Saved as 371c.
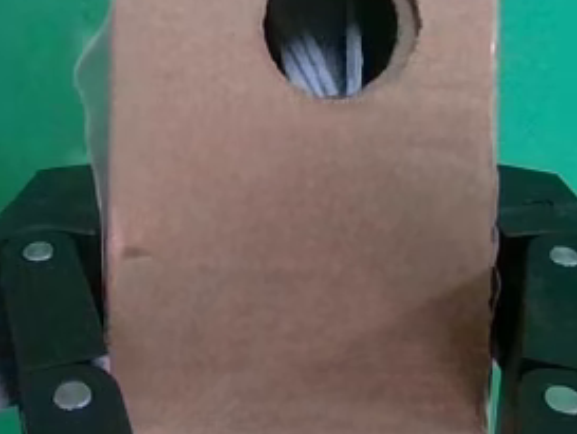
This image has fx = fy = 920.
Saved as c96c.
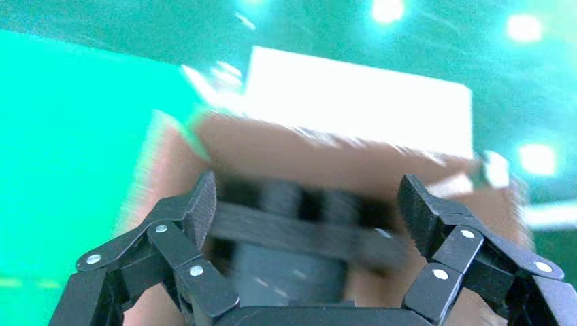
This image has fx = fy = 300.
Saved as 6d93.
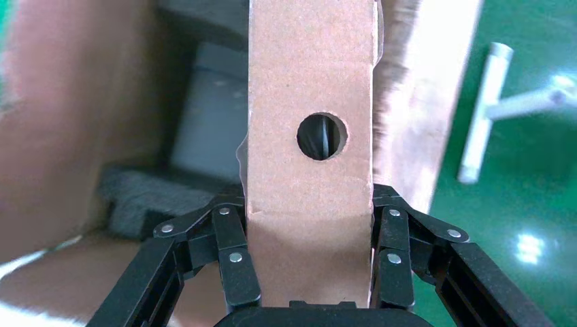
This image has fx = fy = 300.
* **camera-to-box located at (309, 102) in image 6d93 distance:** 11 centimetres.
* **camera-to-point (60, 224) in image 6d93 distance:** 34 centimetres.
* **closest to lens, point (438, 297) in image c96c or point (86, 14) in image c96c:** Point (438, 297) in image c96c.
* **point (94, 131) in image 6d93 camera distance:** 35 centimetres.
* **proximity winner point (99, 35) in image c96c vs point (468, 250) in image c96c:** Point (468, 250) in image c96c.
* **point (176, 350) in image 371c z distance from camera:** 12 centimetres.
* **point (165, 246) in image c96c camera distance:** 9 centimetres.
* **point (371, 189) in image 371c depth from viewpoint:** 12 centimetres.
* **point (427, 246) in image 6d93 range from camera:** 11 centimetres.
